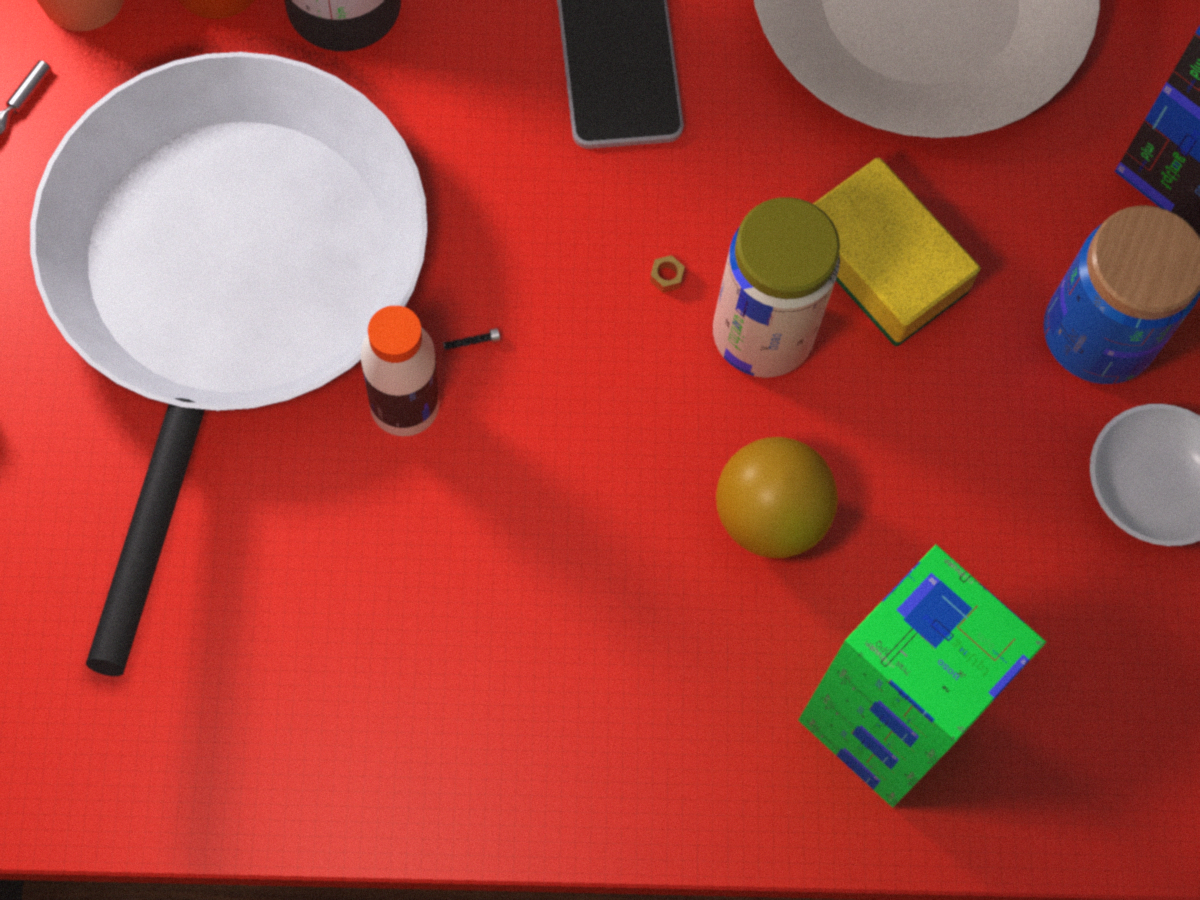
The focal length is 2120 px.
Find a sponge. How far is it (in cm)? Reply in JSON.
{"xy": [895, 253], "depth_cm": 130.7}
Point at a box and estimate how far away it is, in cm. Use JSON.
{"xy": [917, 675], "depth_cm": 106.0}
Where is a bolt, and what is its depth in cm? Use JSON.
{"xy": [474, 339], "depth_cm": 131.0}
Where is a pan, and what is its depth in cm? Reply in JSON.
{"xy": [219, 257], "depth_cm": 132.5}
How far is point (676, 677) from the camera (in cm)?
125.0
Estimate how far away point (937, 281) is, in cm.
130.1
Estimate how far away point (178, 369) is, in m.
1.30
